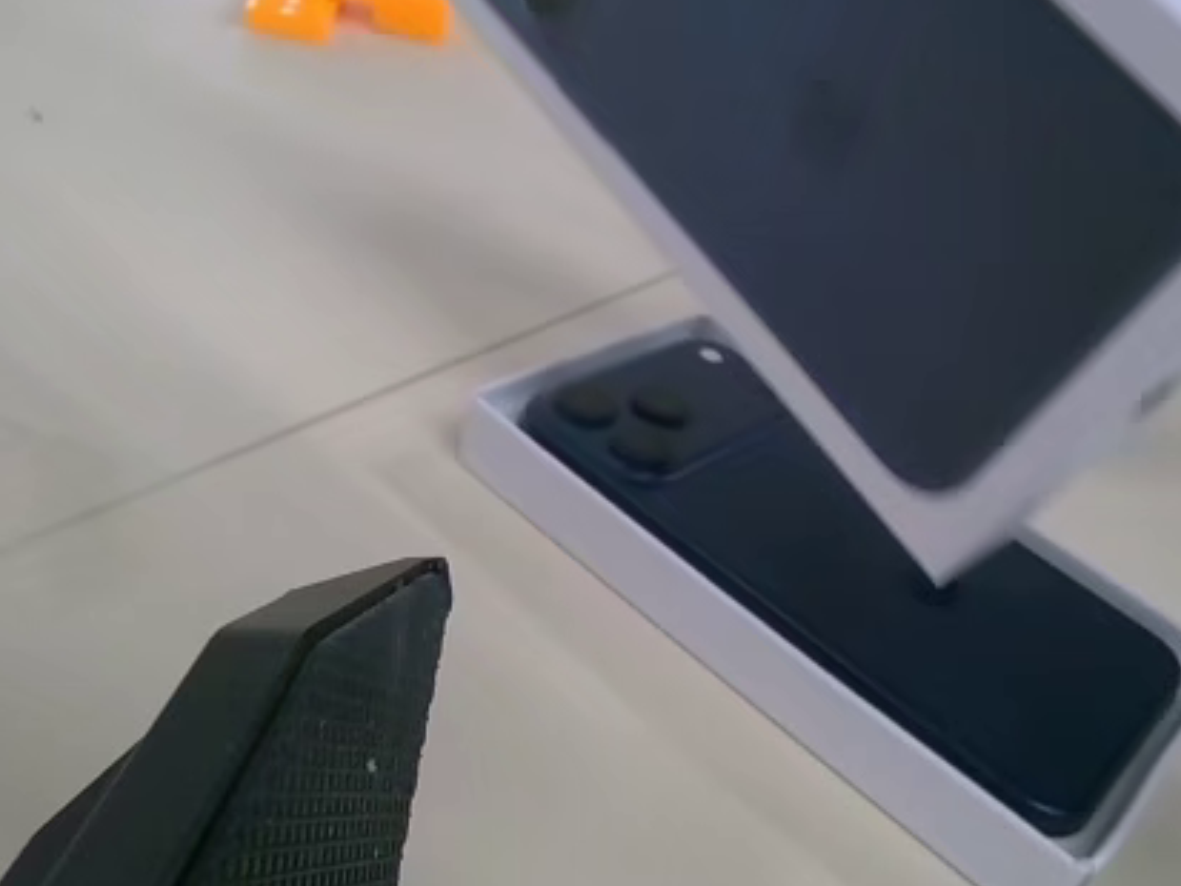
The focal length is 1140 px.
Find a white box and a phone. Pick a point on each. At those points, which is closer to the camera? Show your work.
White box: at (1030, 870), depth ≈ 21.5 cm
Phone: at (1062, 704), depth ≈ 24.7 cm
Depths: 21.5 < 24.7
Closer to the camera: white box
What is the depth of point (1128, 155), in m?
0.129
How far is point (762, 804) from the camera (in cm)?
22.8
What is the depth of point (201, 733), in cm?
6.7
